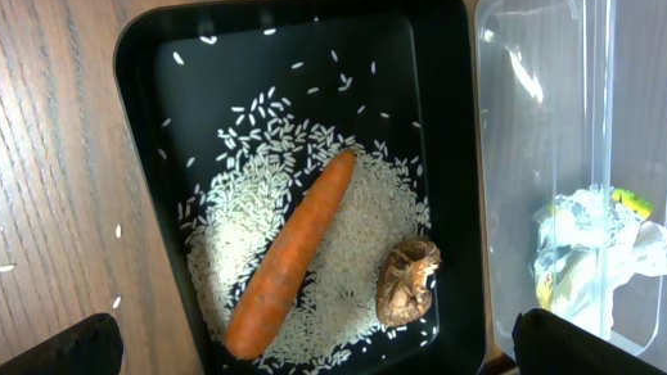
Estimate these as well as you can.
Give me the depth of point [648, 370]. Depth: 66 millimeters.
How far does point [640, 353] lie from the point of view of this shot? It's roughly 351 millimeters from the lens.
From this vantage point, how far off is point [419, 320]? Its depth is about 319 millimeters.
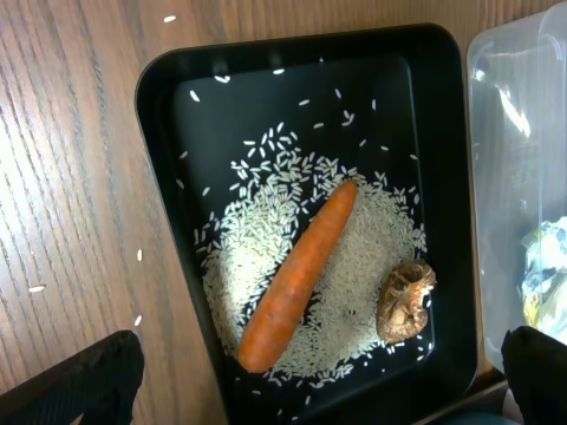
Give me the depth of point [388, 206]. Depth: 270 millimeters.
How far does point [372, 270] lie from the point of view of this shot? It's roughly 277 millimeters from the lens.
From this vantage point, how far off is point [160, 149]? Its depth is about 214 millimeters.
